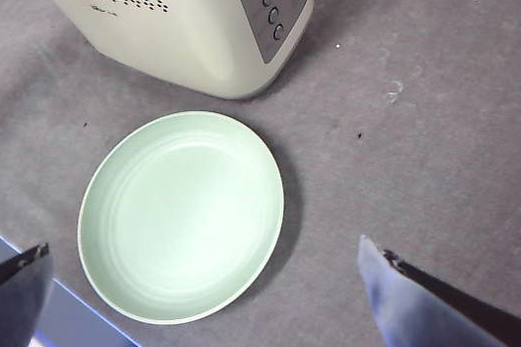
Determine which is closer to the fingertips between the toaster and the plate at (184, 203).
The toaster
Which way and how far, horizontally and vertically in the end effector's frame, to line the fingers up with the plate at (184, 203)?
Left 24 mm, down 111 mm
